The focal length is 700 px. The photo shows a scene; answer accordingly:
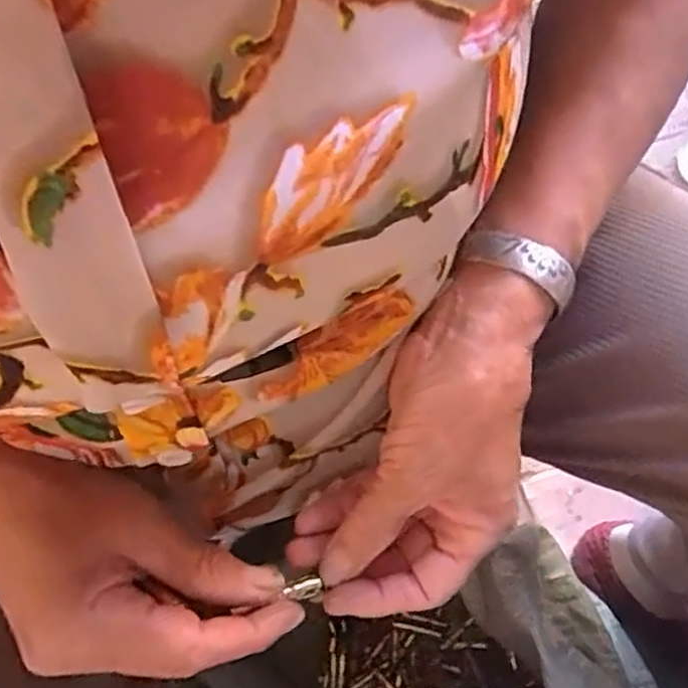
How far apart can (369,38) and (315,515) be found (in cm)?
20.0

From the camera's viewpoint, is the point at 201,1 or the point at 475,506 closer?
the point at 201,1

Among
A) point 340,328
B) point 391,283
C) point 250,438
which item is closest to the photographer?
point 391,283

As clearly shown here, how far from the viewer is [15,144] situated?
0.564 ft

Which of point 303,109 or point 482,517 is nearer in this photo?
point 303,109

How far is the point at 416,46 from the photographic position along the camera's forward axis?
18.0 centimetres

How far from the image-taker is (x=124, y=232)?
17.9 cm

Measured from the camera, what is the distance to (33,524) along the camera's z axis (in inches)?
10.36

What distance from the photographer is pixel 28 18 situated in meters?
0.160

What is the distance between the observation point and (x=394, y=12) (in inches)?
7.07

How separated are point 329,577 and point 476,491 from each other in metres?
0.073

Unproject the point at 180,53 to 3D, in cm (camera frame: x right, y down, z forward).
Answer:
(-3.5, -6.3, 17.3)

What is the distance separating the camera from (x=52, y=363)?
20.1 cm

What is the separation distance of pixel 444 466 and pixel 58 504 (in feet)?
0.471

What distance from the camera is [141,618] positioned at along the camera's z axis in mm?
252

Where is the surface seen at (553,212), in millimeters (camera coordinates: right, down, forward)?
(87, -53, 284)

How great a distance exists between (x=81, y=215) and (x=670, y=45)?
0.236 m

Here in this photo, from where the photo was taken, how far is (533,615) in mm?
391

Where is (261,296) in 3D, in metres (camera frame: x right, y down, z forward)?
(-0.022, -0.012, 0.203)

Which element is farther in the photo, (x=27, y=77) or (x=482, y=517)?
(x=482, y=517)

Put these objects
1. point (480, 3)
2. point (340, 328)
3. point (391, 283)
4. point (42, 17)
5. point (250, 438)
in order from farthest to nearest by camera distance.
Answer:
point (250, 438) > point (340, 328) > point (391, 283) > point (480, 3) > point (42, 17)

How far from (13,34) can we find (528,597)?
0.365 metres

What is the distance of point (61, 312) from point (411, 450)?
136mm
